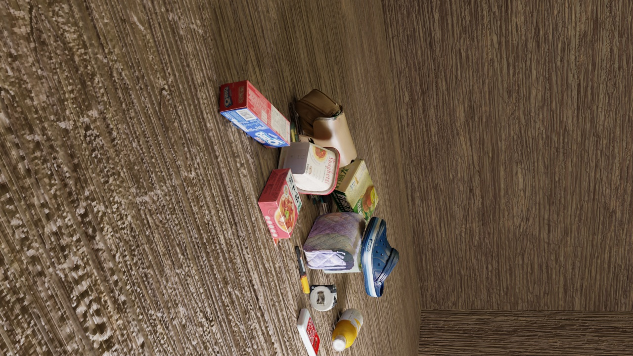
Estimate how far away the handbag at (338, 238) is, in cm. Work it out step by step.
Edge pixels: (303, 244), (361, 244)
True span parallel to the image plane ≈ 15.0 cm
Span in pixels = 361 - 303 = 58 px
Focal length ≈ 450 px
Depth = focal length × true span / span in pixels = 450 × 15.0 / 58 = 116.4 cm
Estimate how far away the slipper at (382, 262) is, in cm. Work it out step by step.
Edge pixels: (377, 216), (377, 297)
True span parallel to the image plane ≈ 21.7 cm
Span in pixels = 297 - 216 = 81 px
Depth = focal length × true span / span in pixels = 450 × 21.7 / 81 = 120.6 cm
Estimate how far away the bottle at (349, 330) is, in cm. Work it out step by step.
Edge pixels: (357, 309), (335, 350)
True span parallel to the image plane ≈ 13.6 cm
Span in pixels = √((357 - 335)² + (350 - 309)²) = 47 px
Depth = focal length × true span / span in pixels = 450 × 13.6 / 47 = 130.2 cm
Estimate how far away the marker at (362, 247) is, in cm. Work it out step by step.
Edge pixels: (364, 229), (360, 267)
True span parallel to the image plane ≈ 10.9 cm
Span in pixels = √((364 - 360)² + (267 - 229)²) = 38 px
Depth = focal length × true span / span in pixels = 450 × 10.9 / 38 = 129.1 cm
